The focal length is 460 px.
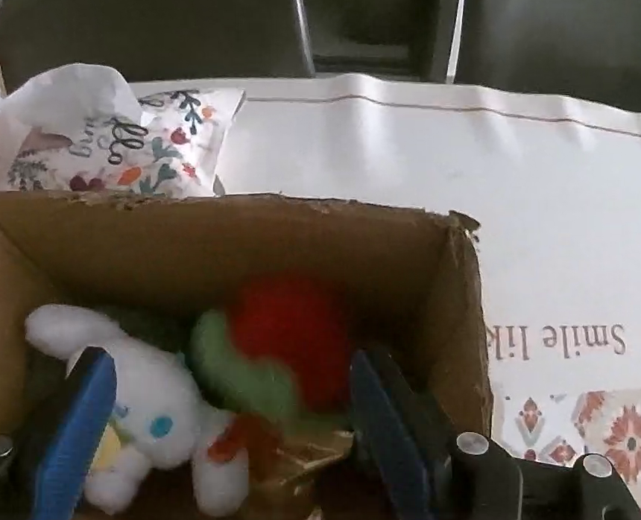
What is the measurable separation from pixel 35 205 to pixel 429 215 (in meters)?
0.18

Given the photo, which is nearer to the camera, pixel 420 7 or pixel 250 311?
pixel 250 311

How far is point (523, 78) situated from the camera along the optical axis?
0.45 metres

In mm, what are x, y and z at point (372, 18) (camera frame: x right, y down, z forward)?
(216, -847, 1472)

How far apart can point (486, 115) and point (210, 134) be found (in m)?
0.26

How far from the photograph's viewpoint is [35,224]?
199mm

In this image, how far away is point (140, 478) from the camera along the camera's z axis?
196 millimetres

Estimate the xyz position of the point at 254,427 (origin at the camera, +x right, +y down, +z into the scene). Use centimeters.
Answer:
(-3.0, 8.3, 21.6)

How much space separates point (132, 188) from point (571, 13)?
0.50 metres

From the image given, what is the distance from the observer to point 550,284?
329 mm

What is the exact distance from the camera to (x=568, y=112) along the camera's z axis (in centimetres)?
41.0

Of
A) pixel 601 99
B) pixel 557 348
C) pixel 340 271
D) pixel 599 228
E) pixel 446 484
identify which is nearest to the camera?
pixel 446 484

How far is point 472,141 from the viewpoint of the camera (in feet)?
1.30

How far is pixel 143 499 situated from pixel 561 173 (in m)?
0.41

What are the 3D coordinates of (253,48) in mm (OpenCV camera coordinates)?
(-61, -210, 418)

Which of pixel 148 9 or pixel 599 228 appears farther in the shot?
pixel 148 9

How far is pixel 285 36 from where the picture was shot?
1.345 feet

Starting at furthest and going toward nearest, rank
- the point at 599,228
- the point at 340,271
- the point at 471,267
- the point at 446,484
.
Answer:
the point at 599,228, the point at 340,271, the point at 471,267, the point at 446,484

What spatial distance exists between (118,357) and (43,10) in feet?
1.37

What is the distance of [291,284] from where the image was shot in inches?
8.88

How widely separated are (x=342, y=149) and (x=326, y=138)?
1.9cm

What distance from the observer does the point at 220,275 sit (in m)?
0.22

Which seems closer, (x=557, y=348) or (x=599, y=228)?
(x=557, y=348)
